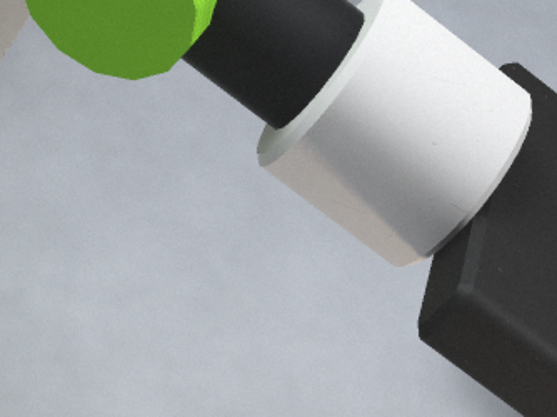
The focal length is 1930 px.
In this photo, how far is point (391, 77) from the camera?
2.010 ft

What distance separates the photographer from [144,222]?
1.033 meters

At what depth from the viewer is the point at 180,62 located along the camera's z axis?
112.5 cm

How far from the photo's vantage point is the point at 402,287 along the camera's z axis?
1.075 m

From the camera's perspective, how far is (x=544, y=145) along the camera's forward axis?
68.0cm

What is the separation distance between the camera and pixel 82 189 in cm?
103.1
